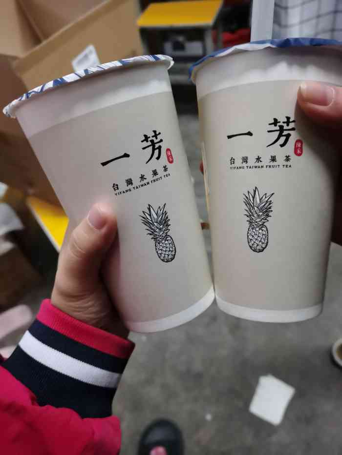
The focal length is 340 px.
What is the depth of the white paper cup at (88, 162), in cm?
20.1
